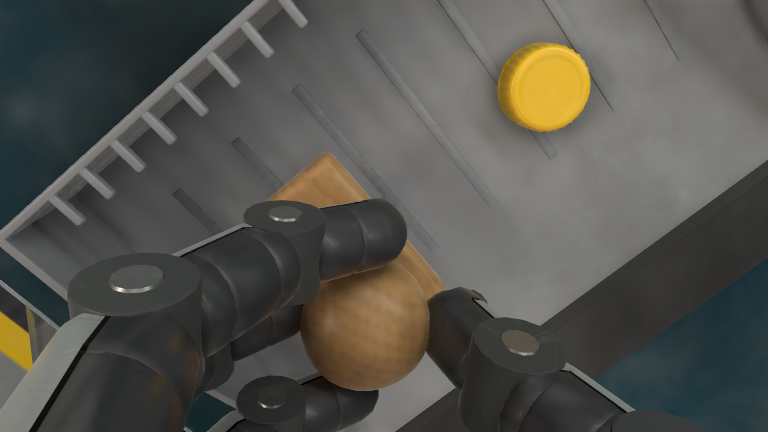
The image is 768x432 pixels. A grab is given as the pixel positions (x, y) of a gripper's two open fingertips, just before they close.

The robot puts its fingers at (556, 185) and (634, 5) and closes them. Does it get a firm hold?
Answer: No

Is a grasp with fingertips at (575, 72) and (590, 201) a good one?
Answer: No

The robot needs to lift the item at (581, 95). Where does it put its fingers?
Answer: [[518, 154], [562, 13]]

